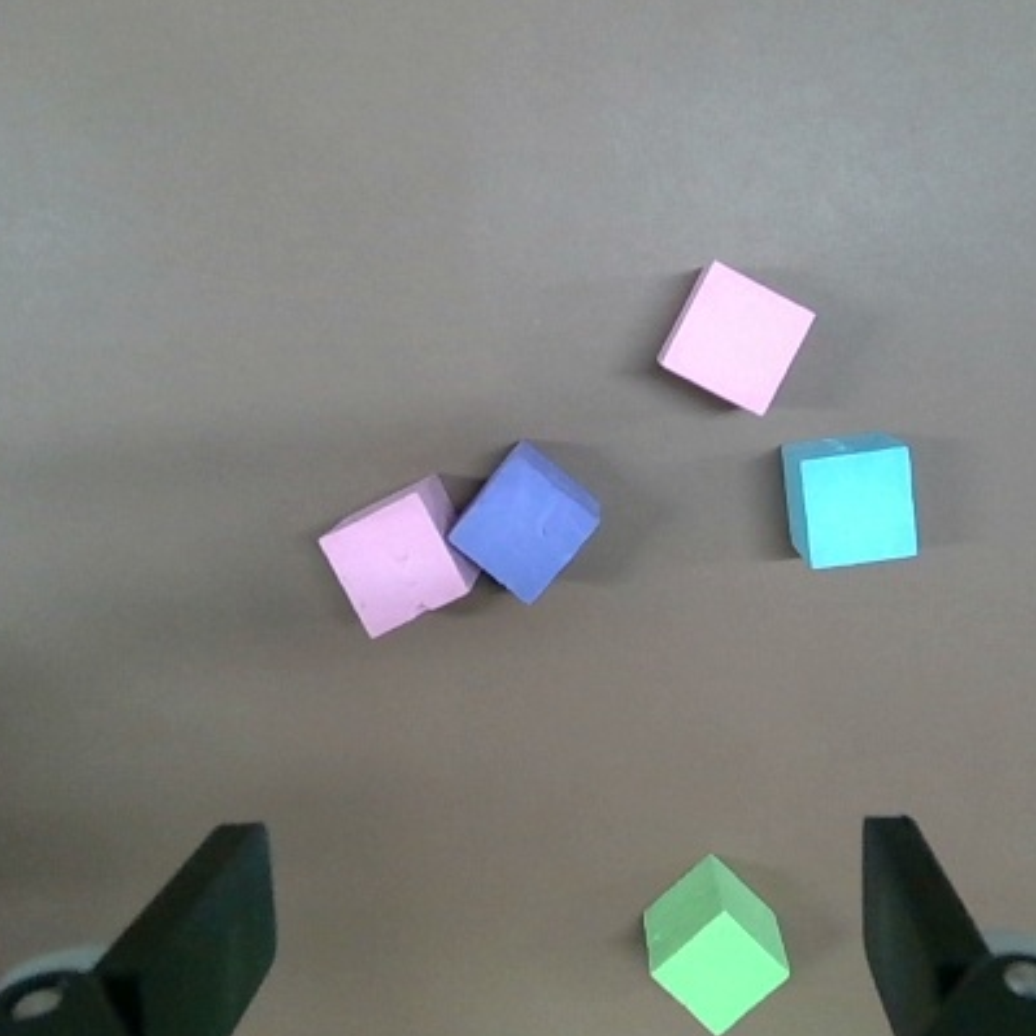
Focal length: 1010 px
How wide is the lime-green cube from the gripper's point of view? Measure in cm. A rough figure will do.
8cm

Estimate the distance between the camera and the lime-green cube. Measure in cm. A rough figure will do.
58cm

